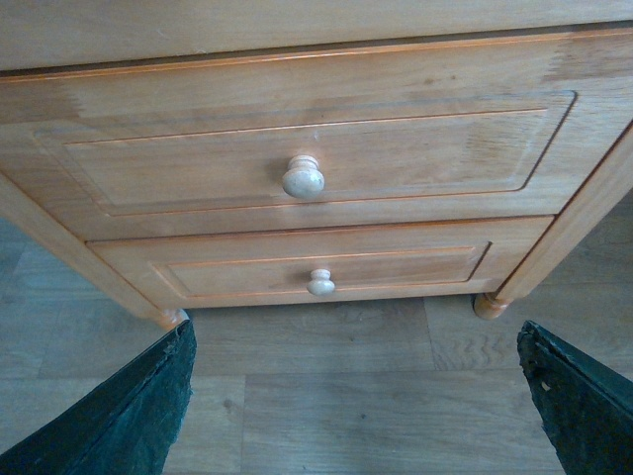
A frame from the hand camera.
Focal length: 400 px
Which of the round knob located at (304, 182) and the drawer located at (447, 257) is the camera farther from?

drawer

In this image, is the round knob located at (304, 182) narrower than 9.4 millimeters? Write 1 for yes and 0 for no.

0

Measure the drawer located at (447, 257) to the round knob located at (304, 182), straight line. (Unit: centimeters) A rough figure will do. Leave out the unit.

18

